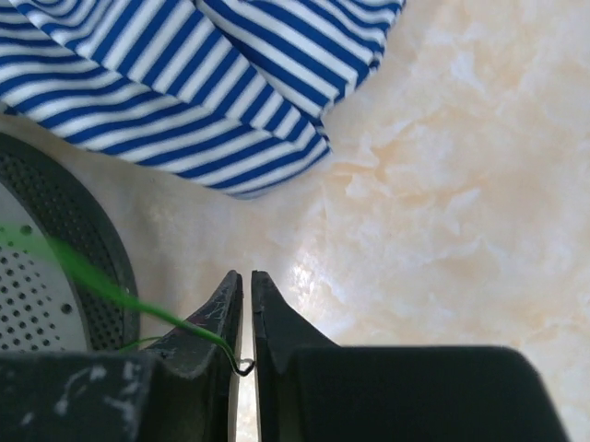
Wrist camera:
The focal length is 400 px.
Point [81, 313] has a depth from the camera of one hundred thirty-four millimetres.
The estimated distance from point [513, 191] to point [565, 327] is eighty-one millimetres.
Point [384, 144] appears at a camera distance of two hundred eight millimetres.
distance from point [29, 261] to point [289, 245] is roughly one hundred eighteen millimetres
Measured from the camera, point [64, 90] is one hundred fifty-three millimetres away.
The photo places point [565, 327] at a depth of two hundred twenty-eight millimetres.
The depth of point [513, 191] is two hundred eighteen millimetres.
